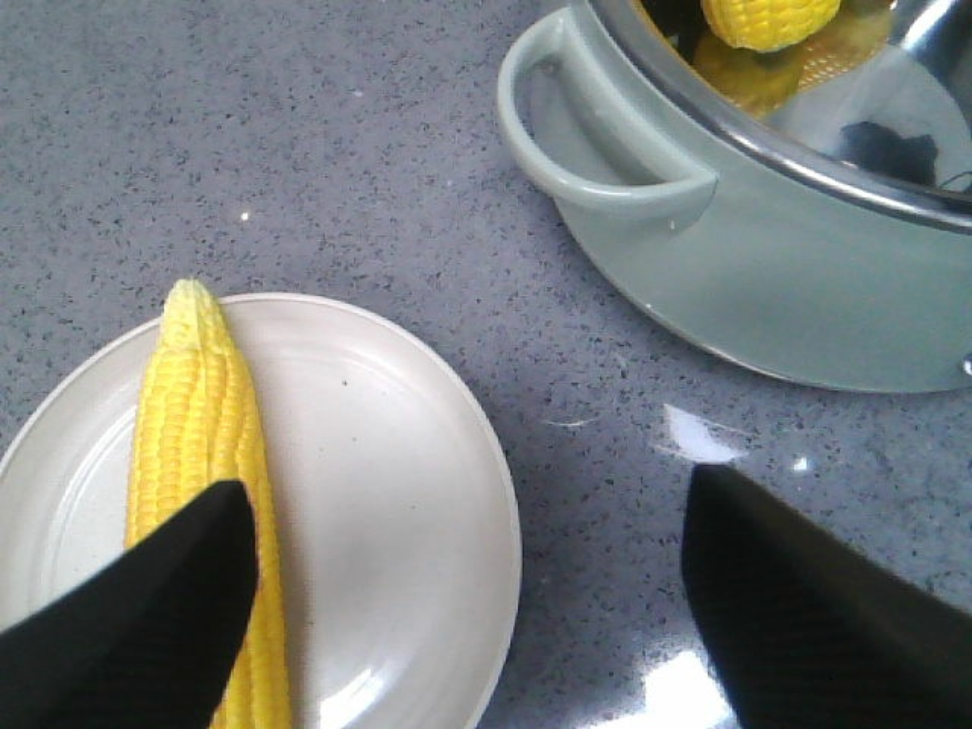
Query: Answer right or left: which side of the cream plate at (x=397, y=501) is the gripper on in the image?
Result: Right
Query: Name the horizontal side of the pot at (x=787, y=228), as seen in the picture, where the gripper is.
Result: Left
Query: Should the gripper move down or up in the image to stay away from the pot at (x=787, y=228)?
Result: Down
Query: Relative to the photo, should the pot at (x=787, y=228) be pushed down or up so it arrives at the cream plate at (x=397, y=501)?
Result: Down
